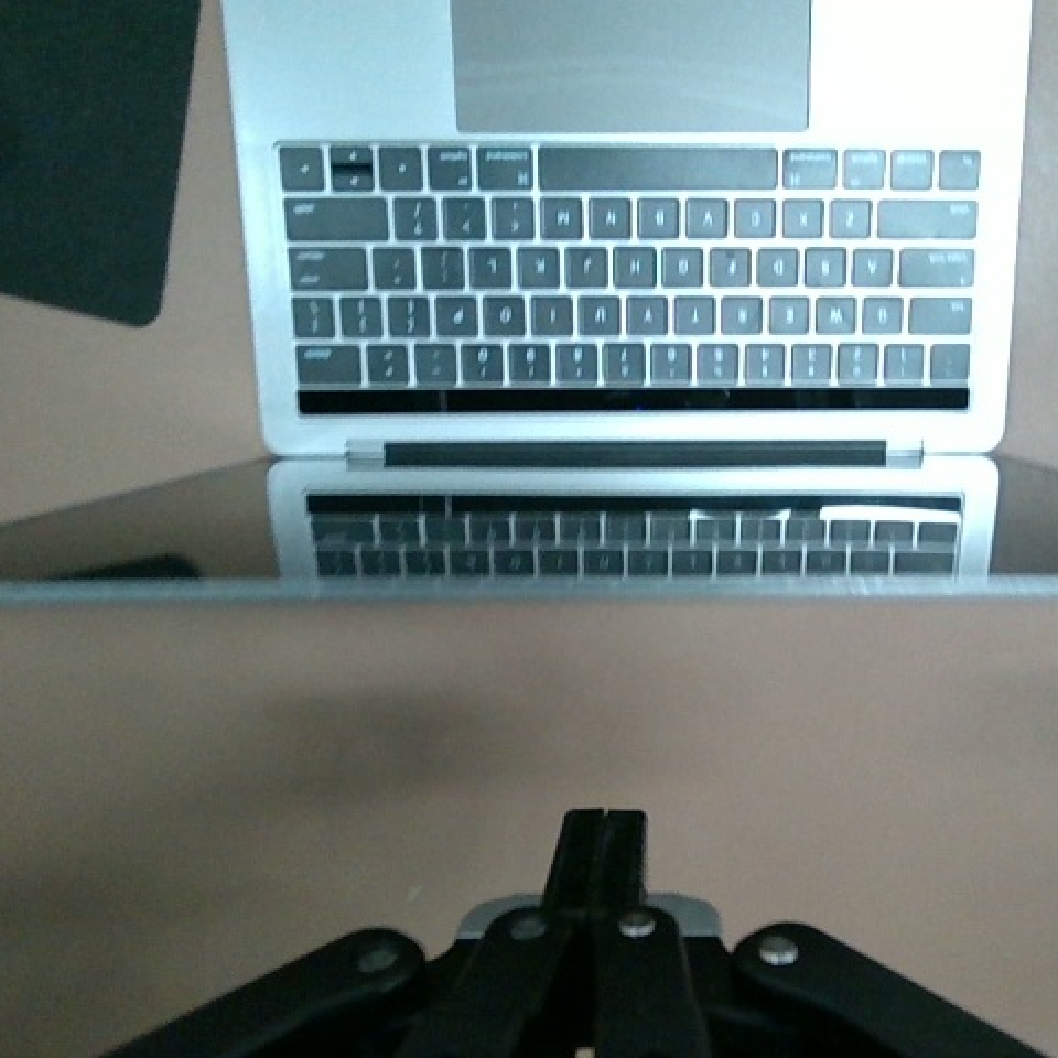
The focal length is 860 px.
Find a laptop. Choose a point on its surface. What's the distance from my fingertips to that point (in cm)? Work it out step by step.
Where the fingertips would meet: pixel (605, 861), depth ≈ 16.4 cm
Laptop: pixel (684, 241), depth ≈ 33.3 cm
Ahead = object depth − fingertip depth = 33.3 − 16.4 = 16.9 cm
Right of the fingertips ≈ 2.0 cm
Down from the fingertips ≈ -17.8 cm
Straight-line distance = √(ahead² + right² + down²) = √(16.9² + 2.0² + (-17.8)²) = 24.6 cm
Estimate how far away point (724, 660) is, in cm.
37.2
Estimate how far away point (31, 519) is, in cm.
34.8
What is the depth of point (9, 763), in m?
0.373
